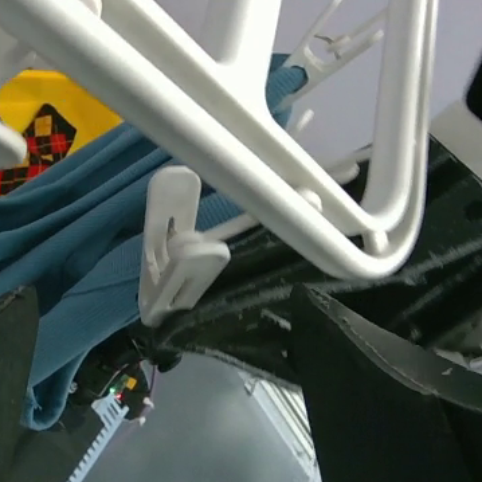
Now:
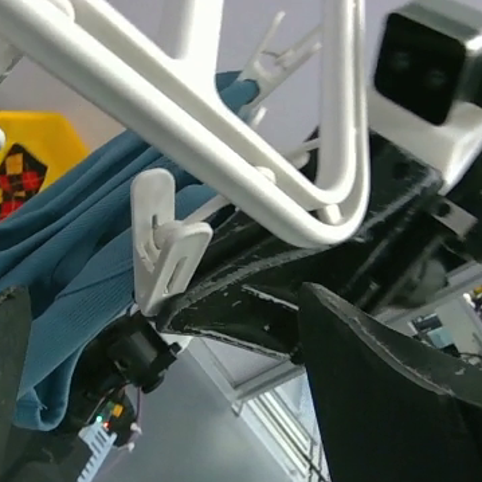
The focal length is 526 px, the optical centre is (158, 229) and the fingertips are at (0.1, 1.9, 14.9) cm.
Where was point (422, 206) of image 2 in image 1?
out of view
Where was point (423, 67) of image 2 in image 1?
out of view
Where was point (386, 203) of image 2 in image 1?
[449, 246]
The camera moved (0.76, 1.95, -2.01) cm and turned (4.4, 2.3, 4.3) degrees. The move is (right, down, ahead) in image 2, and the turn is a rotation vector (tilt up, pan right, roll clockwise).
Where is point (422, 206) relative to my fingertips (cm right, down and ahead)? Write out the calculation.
In image 1: out of view, so can't triangulate
Depth by eye ≈ 21.3 cm
Right of the camera = (x - centre x) * depth / focal length = (422 - 158) * 21.3 / 526 = 10.7 cm
Down from the camera = (y - centre y) * depth / focal length = (206 - 229) * 21.3 / 526 = -0.9 cm
Offset = (right, down, depth) - fingertips = (10.7, -0.9, 21.3) - (0.1, 1.9, 14.9) = (10.6, -2.8, 6.4) cm
Would the fingertips close on that exact spot? no
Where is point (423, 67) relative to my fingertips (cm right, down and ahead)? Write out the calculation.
In image 1: out of view, so can't triangulate
Depth by eye ≈ 21.8 cm
Right of the camera = (x - centre x) * depth / focal length = (423 - 158) * 21.8 / 526 = 11.0 cm
Down from the camera = (y - centre y) * depth / focal length = (67 - 229) * 21.8 / 526 = -6.7 cm
Offset = (right, down, depth) - fingertips = (11.0, -6.7, 21.8) - (0.1, 1.9, 14.9) = (10.9, -8.6, 6.9) cm
Would the fingertips close on that exact spot? no
